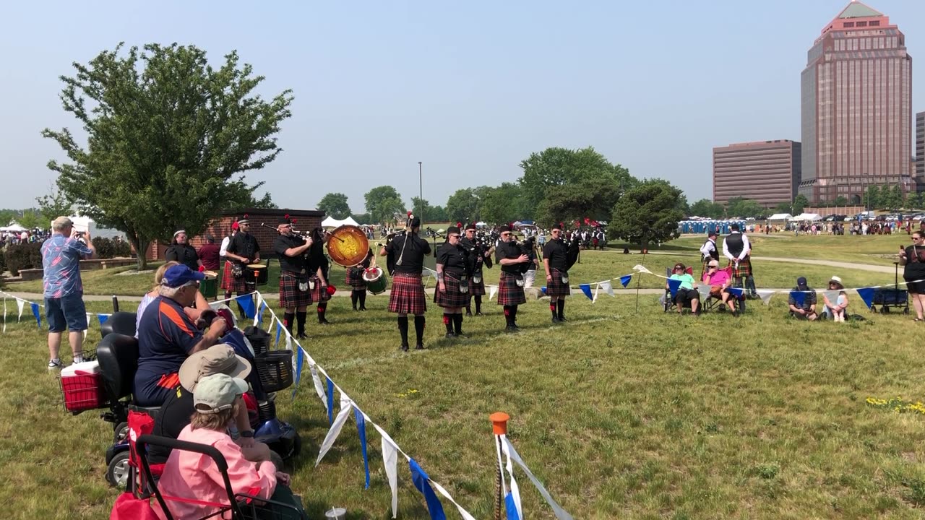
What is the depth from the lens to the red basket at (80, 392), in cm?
410.2
